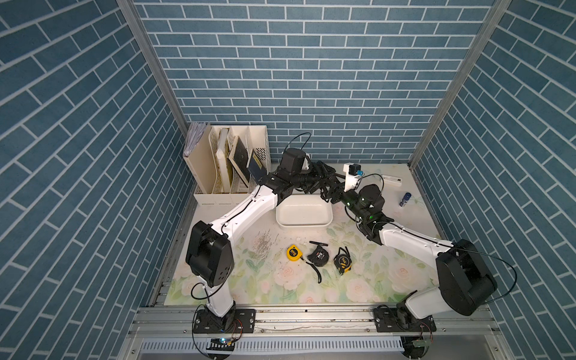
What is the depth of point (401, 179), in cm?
114.0
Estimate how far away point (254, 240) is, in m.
0.944
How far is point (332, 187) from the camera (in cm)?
72.2
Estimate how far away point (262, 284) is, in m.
0.834
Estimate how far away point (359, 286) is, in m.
0.833
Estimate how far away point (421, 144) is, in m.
1.149
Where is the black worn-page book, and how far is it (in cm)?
(238, 157), 100.4 cm
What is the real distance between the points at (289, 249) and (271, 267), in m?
0.099
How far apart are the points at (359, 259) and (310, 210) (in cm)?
30.2
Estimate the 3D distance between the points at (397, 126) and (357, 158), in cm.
27.0
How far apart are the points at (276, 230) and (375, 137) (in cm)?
68.2
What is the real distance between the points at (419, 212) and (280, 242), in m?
0.671
